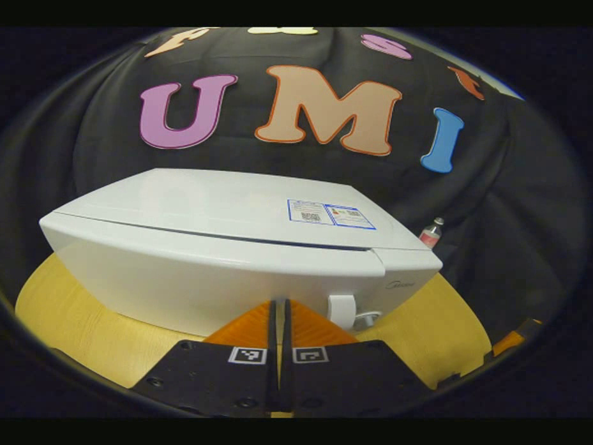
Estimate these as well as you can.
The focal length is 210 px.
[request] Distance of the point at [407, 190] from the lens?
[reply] around 54.5 cm
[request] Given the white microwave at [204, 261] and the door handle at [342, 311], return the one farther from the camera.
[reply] the door handle
